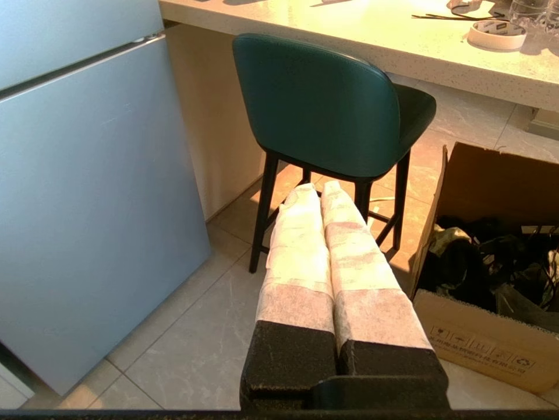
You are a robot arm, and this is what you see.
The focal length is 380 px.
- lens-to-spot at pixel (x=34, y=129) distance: 72.4 cm
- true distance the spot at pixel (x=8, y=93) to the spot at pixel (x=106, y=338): 72.2 cm
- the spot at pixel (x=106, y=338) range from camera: 110.3 cm
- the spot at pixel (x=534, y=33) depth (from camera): 64.7 cm
